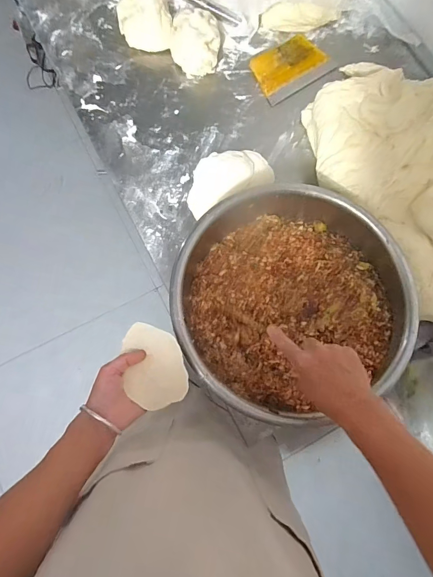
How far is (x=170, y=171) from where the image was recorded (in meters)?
0.753

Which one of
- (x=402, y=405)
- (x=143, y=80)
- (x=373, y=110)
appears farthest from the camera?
(x=402, y=405)

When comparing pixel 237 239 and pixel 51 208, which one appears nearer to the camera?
pixel 237 239

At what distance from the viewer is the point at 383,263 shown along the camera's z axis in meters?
0.644

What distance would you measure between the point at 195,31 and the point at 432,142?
1.840 ft

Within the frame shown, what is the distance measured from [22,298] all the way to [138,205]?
3.278ft

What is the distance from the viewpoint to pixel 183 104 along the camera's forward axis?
0.808 meters

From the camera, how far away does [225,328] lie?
0.579m

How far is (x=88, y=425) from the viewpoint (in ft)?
1.489

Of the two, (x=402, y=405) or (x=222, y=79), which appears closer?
(x=222, y=79)

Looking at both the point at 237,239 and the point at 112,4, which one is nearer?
the point at 237,239

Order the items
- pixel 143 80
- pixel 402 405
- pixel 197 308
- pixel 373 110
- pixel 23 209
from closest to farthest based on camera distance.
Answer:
pixel 197 308
pixel 373 110
pixel 143 80
pixel 402 405
pixel 23 209

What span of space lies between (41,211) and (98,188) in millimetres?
260

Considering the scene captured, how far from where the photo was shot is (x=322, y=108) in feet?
2.380

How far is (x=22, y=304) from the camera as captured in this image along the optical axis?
1462 mm

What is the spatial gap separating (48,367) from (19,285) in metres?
0.363

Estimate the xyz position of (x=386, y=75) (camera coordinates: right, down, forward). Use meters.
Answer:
(0.353, -0.443, 0.738)

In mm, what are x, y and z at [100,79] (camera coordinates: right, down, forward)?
(-269, -485, 810)

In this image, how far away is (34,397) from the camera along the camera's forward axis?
1.435 m

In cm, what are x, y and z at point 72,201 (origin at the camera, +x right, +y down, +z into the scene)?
(-61.8, -37.5, 150.0)

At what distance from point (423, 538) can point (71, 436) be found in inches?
15.37

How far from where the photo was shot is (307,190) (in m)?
0.615

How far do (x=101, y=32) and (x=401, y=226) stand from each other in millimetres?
819
